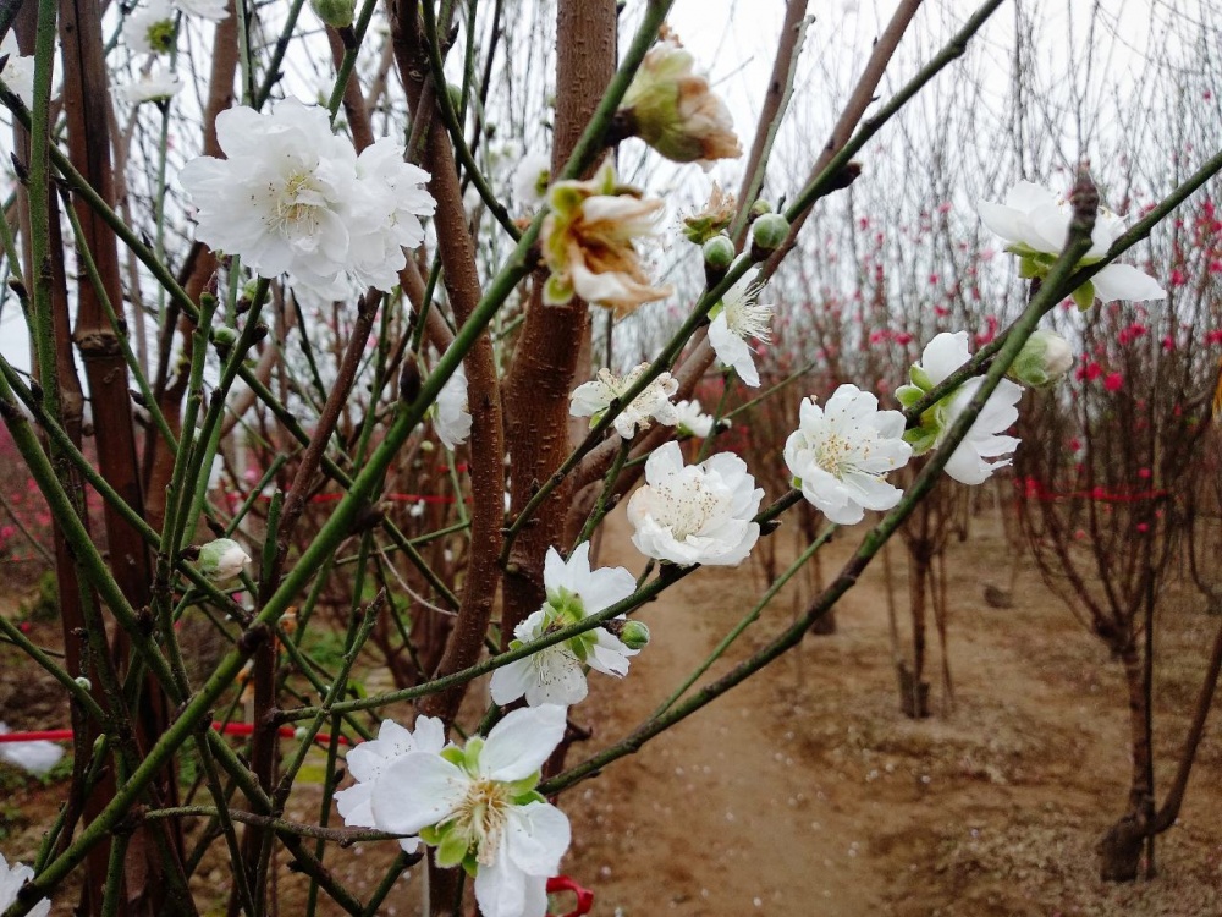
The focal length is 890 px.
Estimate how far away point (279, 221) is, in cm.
25.7
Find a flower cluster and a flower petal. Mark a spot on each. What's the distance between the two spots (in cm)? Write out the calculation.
Flower cluster: pixel (308, 199), depth ≈ 24.5 cm
Flower petal: pixel (417, 792), depth ≈ 23.0 cm
Gap across the image ≈ 16.1 cm
Depth gap = 24.5 - 23.0 = 1.5 cm
Straight-line distance = √(gap across the image² + depth gap²) = √(16.1² + 1.5²) = 16.2 cm
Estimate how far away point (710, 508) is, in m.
0.28
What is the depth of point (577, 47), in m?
0.37
